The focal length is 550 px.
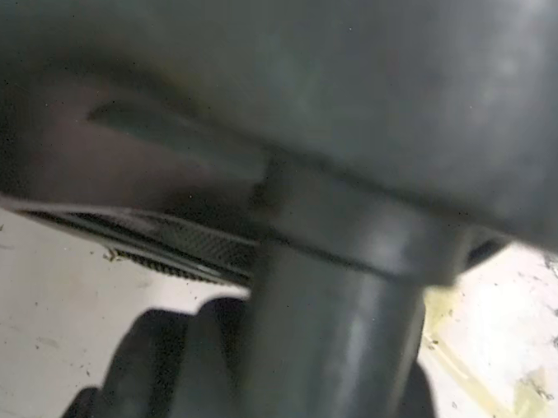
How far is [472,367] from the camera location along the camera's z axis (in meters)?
0.243

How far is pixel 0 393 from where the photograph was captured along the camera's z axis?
0.288m

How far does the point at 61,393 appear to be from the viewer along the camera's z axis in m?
0.281

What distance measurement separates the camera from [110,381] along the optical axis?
76 mm

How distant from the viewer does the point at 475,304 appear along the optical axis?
243 millimetres

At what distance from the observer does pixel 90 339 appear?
0.913ft

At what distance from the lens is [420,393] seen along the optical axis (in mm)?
71

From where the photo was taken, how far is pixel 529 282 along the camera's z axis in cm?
23.9
